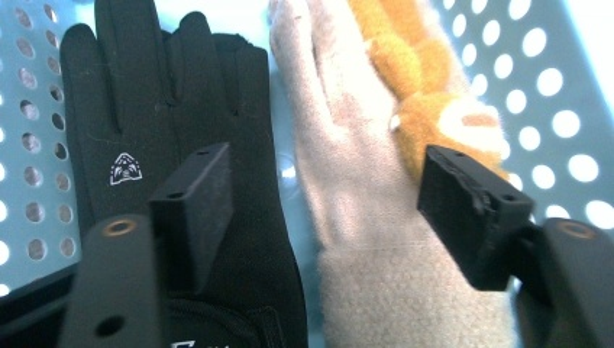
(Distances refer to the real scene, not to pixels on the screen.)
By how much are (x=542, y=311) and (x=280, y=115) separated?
133mm

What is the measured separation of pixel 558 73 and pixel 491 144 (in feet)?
0.10

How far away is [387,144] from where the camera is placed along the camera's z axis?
0.12 meters

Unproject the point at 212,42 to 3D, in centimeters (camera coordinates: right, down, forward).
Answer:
(-4.4, -6.1, 14.6)

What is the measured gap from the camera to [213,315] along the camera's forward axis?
12.0 cm

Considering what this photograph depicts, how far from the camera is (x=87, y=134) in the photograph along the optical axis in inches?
5.46

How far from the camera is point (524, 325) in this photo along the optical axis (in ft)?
0.22

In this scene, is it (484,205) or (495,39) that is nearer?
(484,205)

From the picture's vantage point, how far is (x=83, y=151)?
0.454ft

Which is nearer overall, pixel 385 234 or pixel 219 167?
pixel 219 167

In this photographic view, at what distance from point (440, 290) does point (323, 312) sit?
0.05 metres

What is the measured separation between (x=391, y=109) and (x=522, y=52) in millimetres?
50

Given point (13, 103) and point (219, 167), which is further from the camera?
point (13, 103)

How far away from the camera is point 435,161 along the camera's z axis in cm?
8.9

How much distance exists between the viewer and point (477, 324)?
115mm

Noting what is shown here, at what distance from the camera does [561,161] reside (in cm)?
10.7

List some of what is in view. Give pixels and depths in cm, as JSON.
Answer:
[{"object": "beige fleece glove", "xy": [341, 174], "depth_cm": 12.7}, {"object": "black glove", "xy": [174, 131], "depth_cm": 13.9}]

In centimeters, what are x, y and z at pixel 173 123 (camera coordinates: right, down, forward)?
(-6.0, -2.2, 13.9)
